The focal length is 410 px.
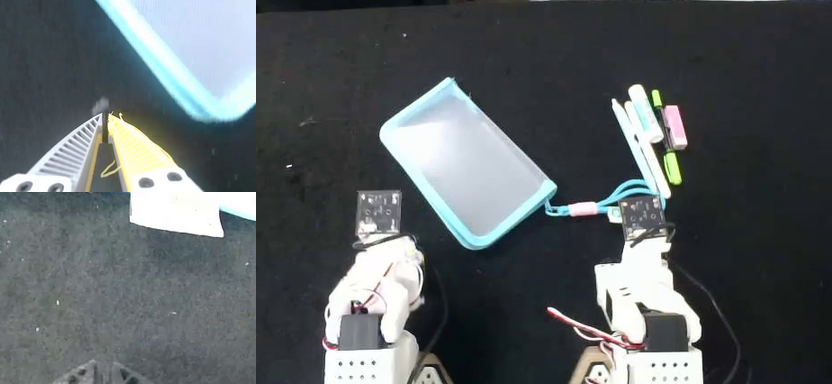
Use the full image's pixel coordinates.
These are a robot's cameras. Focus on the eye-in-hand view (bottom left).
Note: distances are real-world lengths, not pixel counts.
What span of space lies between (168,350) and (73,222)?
6.5 centimetres

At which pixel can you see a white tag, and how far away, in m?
(175, 201), 0.159 m

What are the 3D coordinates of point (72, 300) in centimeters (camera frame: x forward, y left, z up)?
(16.3, 2.2, -0.5)

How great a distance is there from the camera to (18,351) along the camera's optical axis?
159 millimetres

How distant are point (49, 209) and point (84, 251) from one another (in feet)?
0.07

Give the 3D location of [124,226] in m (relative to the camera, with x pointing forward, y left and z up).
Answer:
(0.169, 0.001, 0.025)

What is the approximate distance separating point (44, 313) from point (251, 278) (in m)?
0.08

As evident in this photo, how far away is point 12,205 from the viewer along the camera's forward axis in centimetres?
17.1

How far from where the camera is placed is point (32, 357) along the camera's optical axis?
0.16m

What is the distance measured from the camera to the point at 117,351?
15.8 centimetres

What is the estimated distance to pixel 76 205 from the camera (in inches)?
6.72

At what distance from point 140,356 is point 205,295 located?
0.04 metres

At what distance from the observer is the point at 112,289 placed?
0.536 feet

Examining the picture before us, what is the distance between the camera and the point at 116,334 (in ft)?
0.52

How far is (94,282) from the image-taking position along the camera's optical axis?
0.16 m
